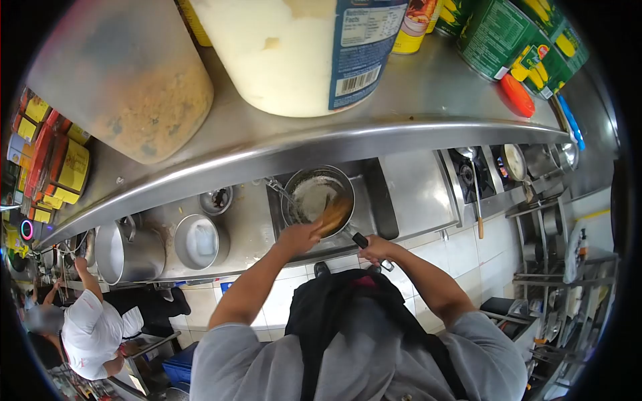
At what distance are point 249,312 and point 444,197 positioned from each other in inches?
31.71

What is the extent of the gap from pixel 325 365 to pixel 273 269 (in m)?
0.315

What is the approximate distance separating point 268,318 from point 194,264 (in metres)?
0.947

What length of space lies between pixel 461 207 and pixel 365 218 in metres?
0.485

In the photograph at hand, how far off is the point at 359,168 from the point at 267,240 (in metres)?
0.549

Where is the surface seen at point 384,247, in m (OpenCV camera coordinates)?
(0.199, 0.117, 0.551)

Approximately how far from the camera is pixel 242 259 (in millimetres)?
707

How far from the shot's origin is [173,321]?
1240mm

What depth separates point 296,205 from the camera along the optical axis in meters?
0.802

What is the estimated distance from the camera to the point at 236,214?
72.9 cm

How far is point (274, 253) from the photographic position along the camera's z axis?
1.723 feet

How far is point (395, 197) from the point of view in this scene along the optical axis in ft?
2.432

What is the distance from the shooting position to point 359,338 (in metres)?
0.263

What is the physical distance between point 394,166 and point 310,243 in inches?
17.77

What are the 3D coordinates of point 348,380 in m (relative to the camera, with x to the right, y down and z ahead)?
(0.041, 0.207, 0.176)

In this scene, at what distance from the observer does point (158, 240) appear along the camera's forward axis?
2.284 ft

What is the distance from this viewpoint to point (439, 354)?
19.2 centimetres

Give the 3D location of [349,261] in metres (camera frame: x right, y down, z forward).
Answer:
(0.250, 0.391, 1.398)
